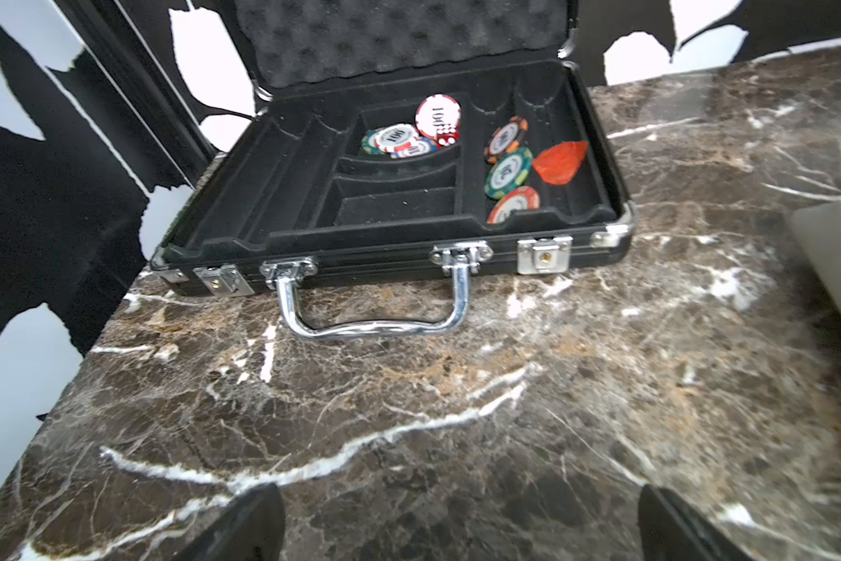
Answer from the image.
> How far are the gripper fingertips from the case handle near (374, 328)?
0.128 m
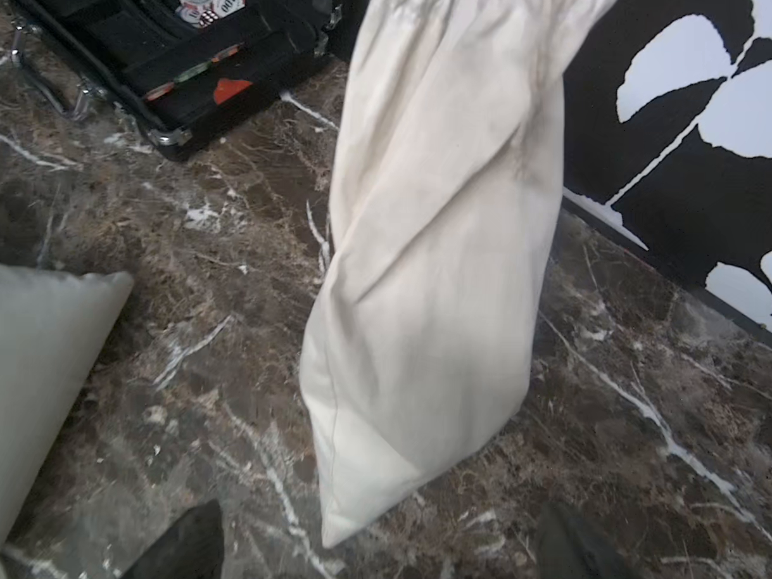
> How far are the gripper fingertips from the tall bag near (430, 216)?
0.112 m
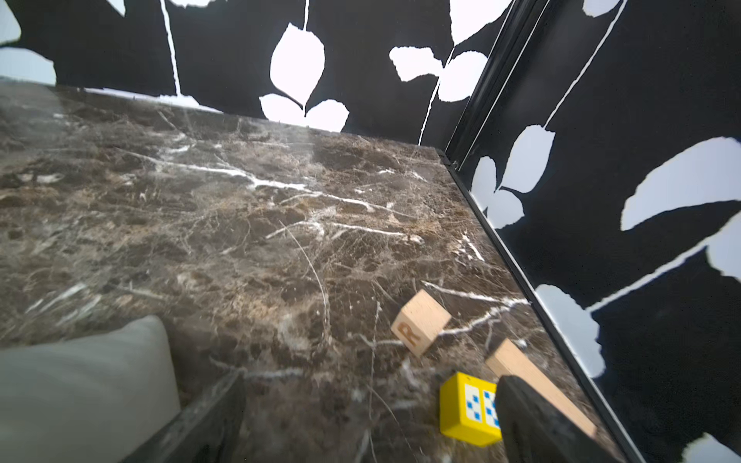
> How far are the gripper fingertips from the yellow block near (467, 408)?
0.102 m
